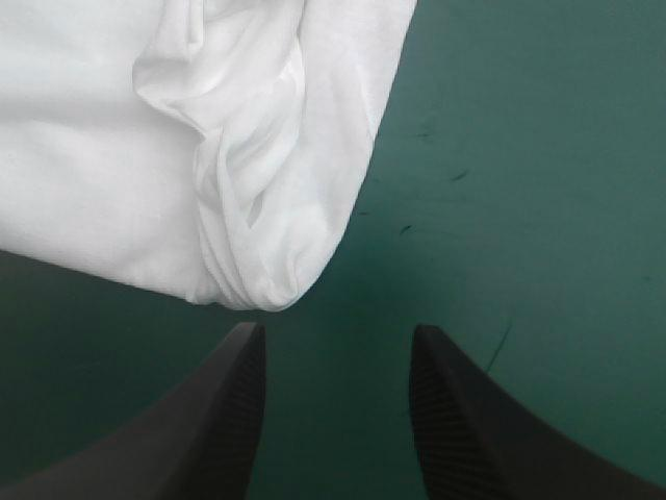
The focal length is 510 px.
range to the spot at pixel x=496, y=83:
8.5 inches
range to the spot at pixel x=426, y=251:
8.6 inches
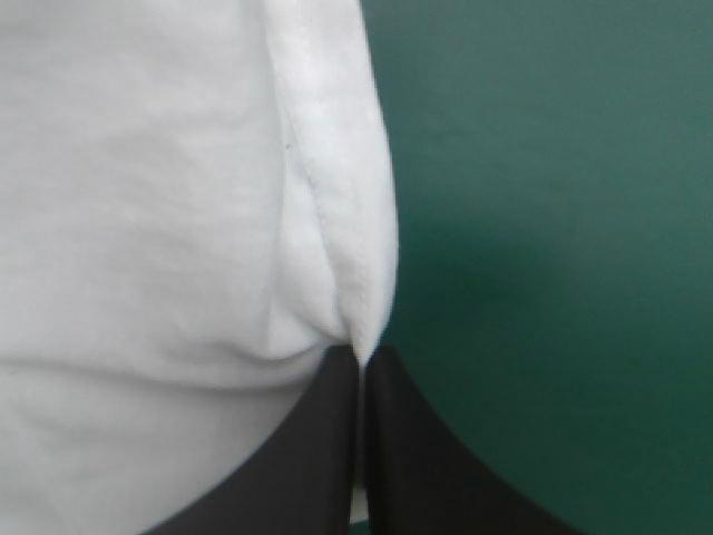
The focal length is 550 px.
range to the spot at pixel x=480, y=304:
5.2 inches
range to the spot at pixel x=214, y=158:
4.6 inches
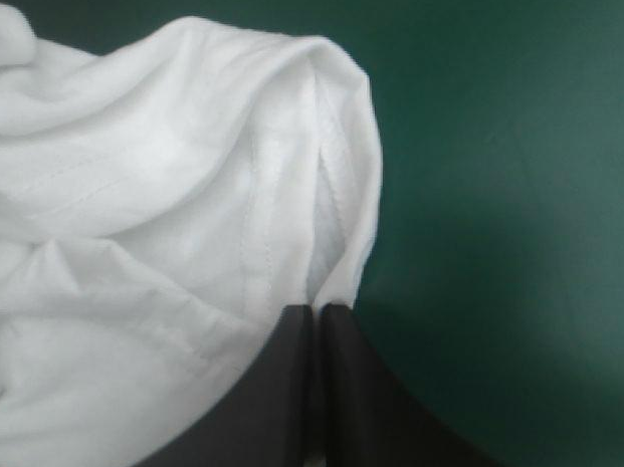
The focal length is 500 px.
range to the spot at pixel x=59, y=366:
5.2 inches
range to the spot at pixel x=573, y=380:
4.3 inches
